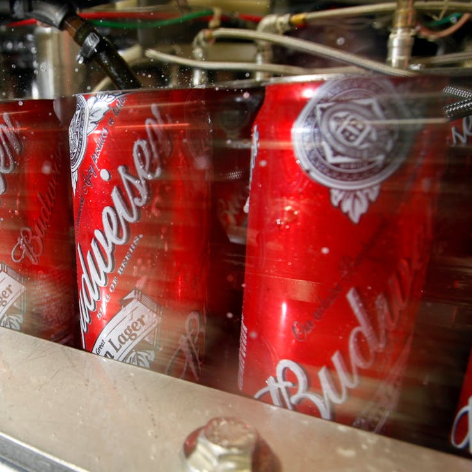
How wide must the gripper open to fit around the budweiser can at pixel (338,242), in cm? Best guess: 6.1 cm.
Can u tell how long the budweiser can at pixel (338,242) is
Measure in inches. About 4.6 in.
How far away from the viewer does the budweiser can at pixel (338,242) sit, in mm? Estimated at 172 mm.
